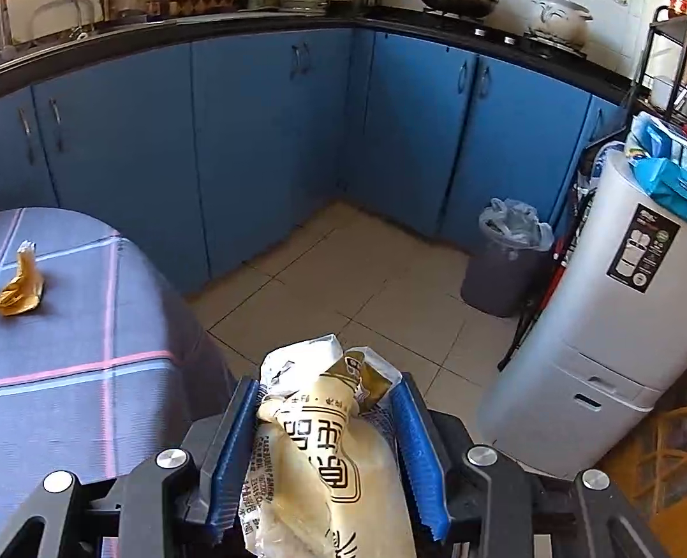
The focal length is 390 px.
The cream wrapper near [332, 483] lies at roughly 7.7 cm from the camera.
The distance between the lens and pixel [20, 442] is 18.8 cm.
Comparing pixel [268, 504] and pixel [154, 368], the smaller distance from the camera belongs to pixel [268, 504].
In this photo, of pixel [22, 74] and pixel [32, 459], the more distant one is pixel [22, 74].
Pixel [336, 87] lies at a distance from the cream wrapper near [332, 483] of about 136.8 cm.
